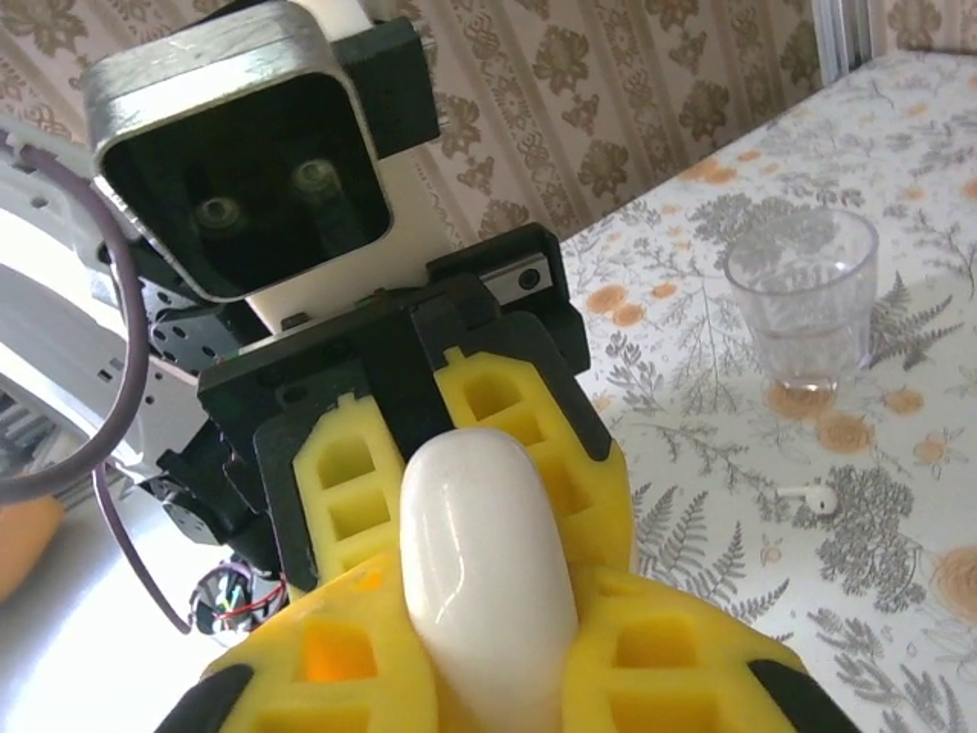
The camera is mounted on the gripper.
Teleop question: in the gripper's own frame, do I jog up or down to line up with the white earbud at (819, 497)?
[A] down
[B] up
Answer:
A
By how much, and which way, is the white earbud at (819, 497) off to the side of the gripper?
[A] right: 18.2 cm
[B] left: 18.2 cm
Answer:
A
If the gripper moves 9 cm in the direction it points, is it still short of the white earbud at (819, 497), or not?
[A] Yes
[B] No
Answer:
A
